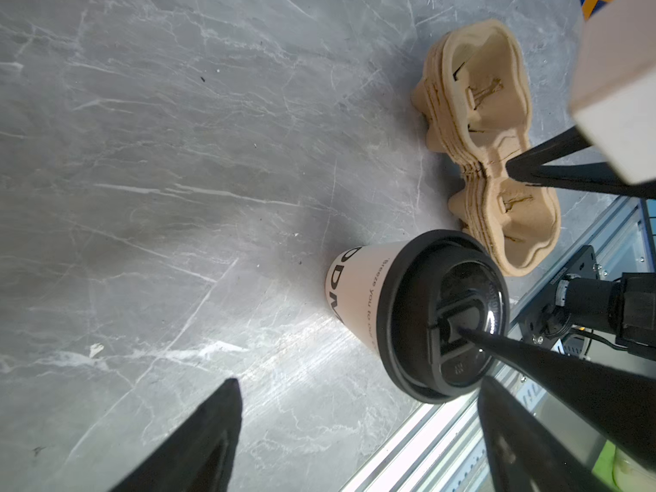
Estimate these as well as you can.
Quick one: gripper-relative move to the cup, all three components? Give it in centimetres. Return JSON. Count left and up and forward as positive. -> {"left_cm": -3.0, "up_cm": 0.1, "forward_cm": 5.2}
